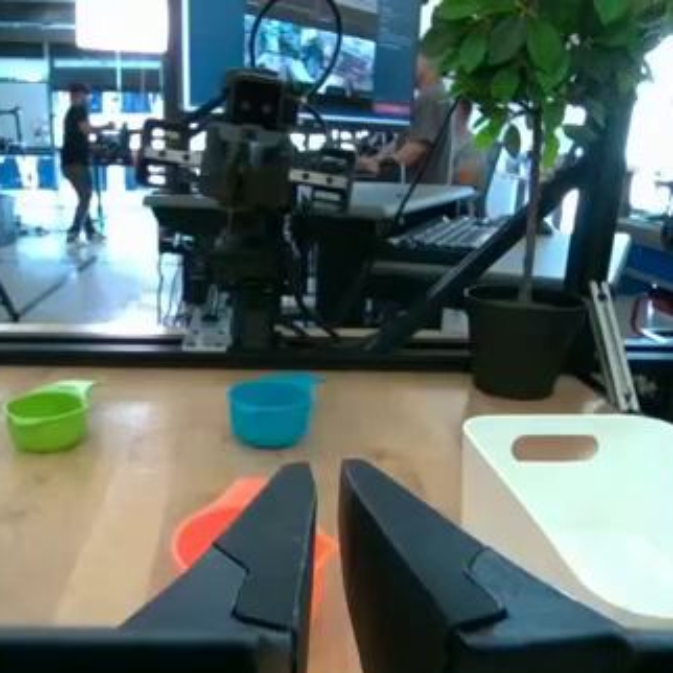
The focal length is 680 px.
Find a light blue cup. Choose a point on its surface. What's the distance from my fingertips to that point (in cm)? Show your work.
Where the fingertips would meet: pixel (327, 501), depth ≈ 11.0 cm
Light blue cup: pixel (270, 400), depth ≈ 59.9 cm
Forward = object depth - fingertip depth = 59.9 - 11.0 = 48.9 cm
Right of the fingertips ≈ -0.5 cm
Down from the fingertips ≈ -0.4 cm
Distance = sqrt(forward^2 + right^2 + down^2) = sqrt(48.9^2 + (-0.5)^2 + (-0.4)^2) = 48.9 cm
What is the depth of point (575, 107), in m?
0.577
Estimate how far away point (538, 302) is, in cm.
70.9
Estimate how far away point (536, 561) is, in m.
0.314
